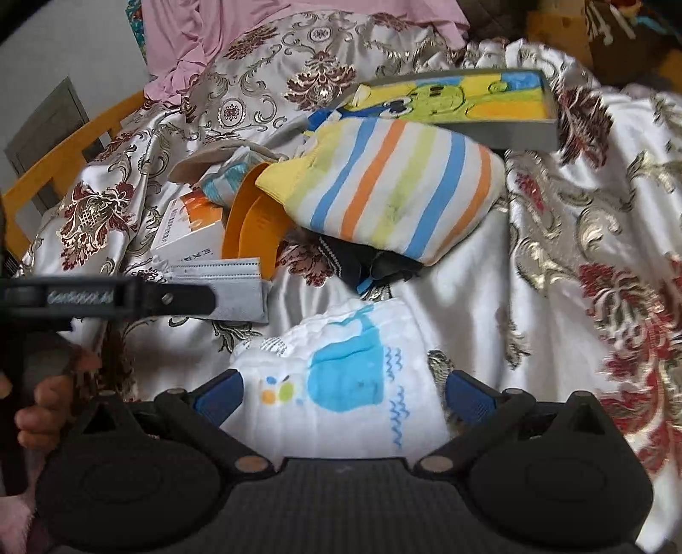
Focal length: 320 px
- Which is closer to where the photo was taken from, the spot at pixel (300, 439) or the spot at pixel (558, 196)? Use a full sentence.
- Of the spot at pixel (300, 439) and the spot at pixel (558, 196), the shallower in depth is the spot at pixel (300, 439).
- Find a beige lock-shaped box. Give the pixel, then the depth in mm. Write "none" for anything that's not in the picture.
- none
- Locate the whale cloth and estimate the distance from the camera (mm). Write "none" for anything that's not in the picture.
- (341, 384), 157 mm
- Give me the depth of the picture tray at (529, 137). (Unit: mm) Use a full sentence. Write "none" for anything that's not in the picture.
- The camera sees the picture tray at (529, 137) at a depth of 249 mm.
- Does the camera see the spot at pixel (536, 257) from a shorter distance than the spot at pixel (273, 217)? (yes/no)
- yes
